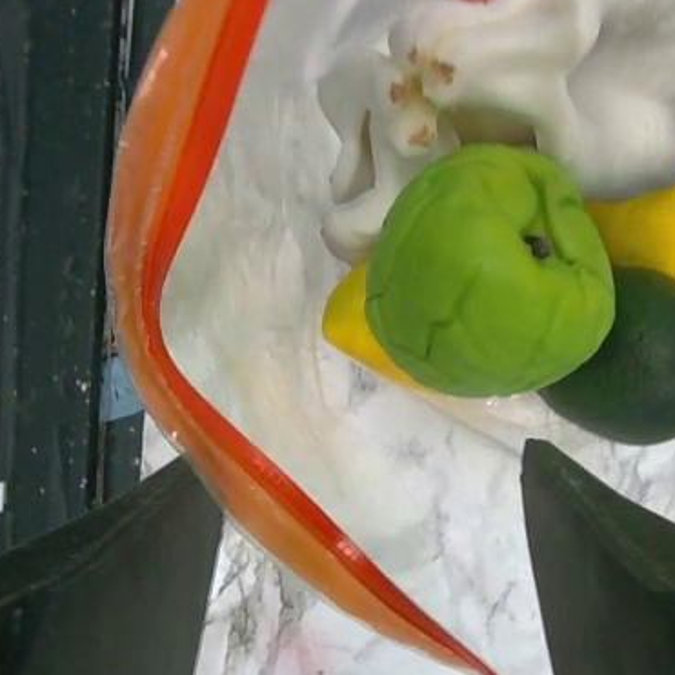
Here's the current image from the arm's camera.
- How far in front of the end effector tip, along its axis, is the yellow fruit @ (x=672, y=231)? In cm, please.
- About 9.2 cm
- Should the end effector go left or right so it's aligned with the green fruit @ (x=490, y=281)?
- Right
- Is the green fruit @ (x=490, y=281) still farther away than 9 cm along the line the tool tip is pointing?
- No
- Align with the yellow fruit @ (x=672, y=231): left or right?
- Right
